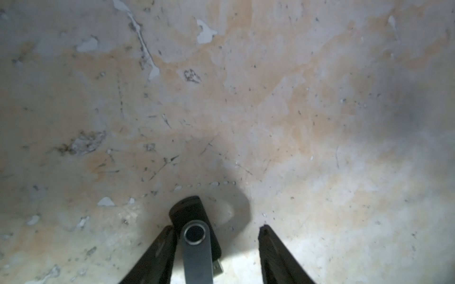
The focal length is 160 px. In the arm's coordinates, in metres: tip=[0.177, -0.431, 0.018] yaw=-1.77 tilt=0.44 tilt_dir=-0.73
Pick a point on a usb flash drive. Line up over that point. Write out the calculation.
Usb flash drive: pixel (189, 211)
Going straight down, the gripper lands at: (219, 226)
Error right in the picture ≈ -0.018 m
Error up in the picture ≈ 0.015 m
Picture right, in the arm's axes = (cos(yaw), sin(yaw)) = (cos(-1.77), sin(-1.77)) = (-0.198, -0.980)
Picture up, in the arm's axes = (-sin(yaw), cos(yaw)) = (0.980, -0.198)
Move = error right * picture right + error up * picture up = -0.018 * (-0.198, -0.980) + 0.015 * (0.980, -0.198) = (0.018, 0.015) m
Goal = tip + move = (0.177, -0.431) + (0.018, 0.015) = (0.195, -0.416) m
Distance to move = sqrt(0.018^2 + 0.015^2) = 0.023 m
Already lined up (within 0.02 m)? 0.023 >= 0.02, so no
